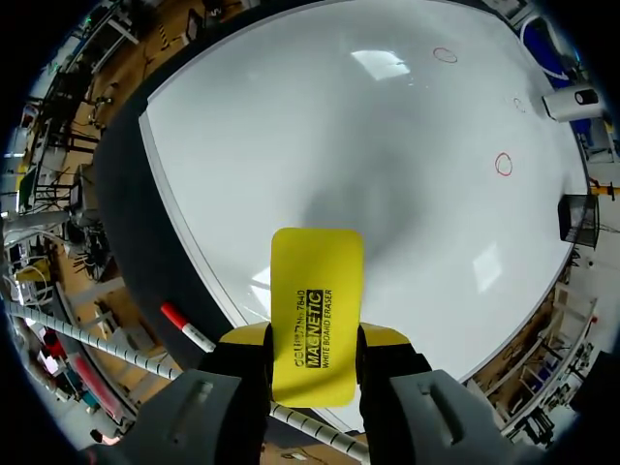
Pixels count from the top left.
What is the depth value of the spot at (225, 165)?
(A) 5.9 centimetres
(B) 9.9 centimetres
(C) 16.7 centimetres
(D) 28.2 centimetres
C
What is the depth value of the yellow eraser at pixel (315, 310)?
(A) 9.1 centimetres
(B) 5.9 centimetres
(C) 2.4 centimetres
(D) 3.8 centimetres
A
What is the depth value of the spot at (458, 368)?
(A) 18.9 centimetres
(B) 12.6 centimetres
A
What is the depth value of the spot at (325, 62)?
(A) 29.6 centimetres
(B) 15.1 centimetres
B
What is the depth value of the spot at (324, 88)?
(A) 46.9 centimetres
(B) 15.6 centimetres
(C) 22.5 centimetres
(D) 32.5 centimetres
B
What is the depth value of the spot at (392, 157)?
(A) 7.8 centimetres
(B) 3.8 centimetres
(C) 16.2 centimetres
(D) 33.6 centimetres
C
